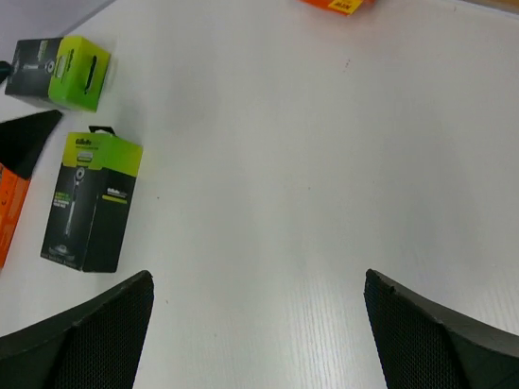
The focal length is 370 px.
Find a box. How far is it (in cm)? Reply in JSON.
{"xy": [60, 71], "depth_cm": 55.1}
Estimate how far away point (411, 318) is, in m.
0.102
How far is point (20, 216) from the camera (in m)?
0.650
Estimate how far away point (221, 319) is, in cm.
42.0
